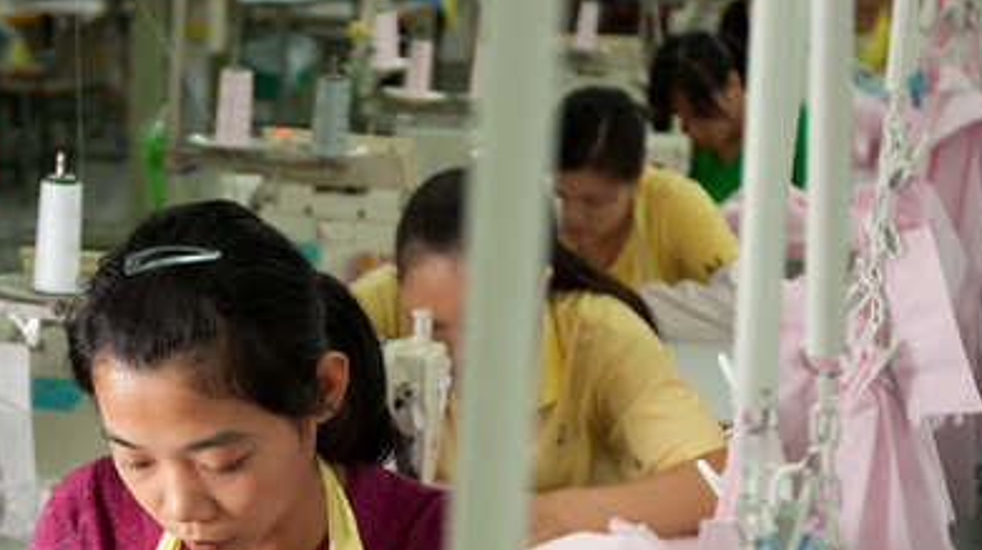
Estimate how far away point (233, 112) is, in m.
4.742
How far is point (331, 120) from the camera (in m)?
4.719
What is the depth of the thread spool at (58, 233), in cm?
308.4
